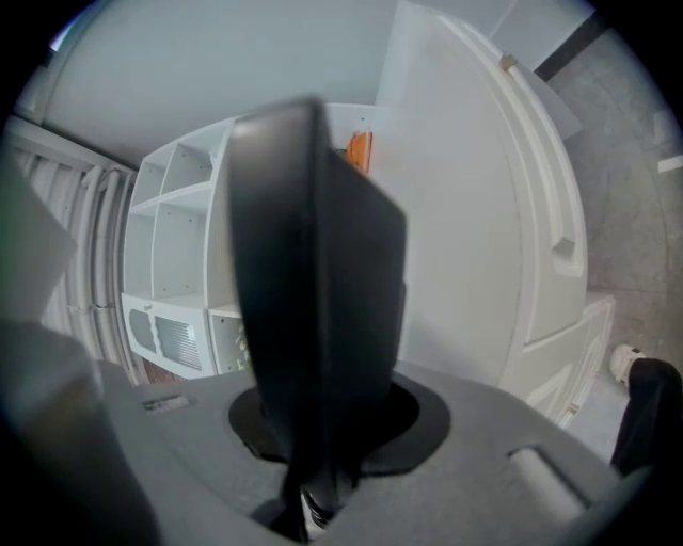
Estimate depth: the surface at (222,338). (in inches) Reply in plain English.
From where the picture was taken, the surface at (222,338) is about 17.9 in away.
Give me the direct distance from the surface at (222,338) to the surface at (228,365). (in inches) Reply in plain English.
The actual distance between the surface at (222,338) and the surface at (228,365) is close to 4.4 in.
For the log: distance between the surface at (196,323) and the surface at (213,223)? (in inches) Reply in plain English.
From the surface at (196,323) to the surface at (213,223) it is 13.0 in.
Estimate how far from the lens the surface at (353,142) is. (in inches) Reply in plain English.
The image puts the surface at (353,142) at a depth of 20.7 in.
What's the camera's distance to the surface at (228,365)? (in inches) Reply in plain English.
The camera sees the surface at (228,365) at a depth of 18.4 in.
